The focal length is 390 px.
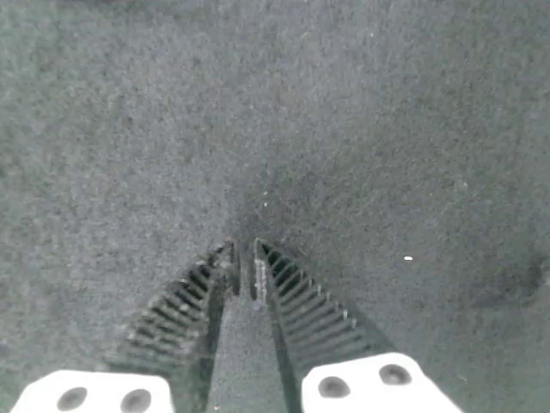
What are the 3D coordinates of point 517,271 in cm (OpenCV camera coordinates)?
(8.6, 2.4, 13.6)

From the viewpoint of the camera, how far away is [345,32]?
113mm

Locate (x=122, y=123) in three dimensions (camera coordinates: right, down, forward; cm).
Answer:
(-4.3, -2.3, 11.5)

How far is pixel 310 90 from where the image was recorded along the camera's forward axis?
0.12 metres

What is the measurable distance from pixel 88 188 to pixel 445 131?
0.11m

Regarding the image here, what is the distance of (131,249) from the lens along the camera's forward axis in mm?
124

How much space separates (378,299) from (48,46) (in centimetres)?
12.8

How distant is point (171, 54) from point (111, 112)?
24mm

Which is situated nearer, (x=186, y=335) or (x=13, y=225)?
(x=186, y=335)

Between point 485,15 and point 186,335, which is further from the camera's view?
point 485,15

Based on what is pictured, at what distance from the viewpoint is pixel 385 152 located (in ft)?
0.40

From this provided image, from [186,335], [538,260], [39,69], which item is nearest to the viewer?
[186,335]

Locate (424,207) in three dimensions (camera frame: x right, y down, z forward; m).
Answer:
(0.050, 0.002, 0.128)

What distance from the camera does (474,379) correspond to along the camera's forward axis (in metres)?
0.15

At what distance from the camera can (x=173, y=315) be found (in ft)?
0.30

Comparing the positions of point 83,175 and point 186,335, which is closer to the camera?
point 186,335

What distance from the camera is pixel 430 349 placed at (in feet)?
0.46

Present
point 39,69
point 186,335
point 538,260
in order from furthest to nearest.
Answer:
point 538,260
point 39,69
point 186,335

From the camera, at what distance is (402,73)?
0.383 ft

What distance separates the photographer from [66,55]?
0.11 metres

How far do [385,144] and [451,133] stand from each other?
0.069 feet

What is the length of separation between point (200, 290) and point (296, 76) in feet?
0.22

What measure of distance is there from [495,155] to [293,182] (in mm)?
65
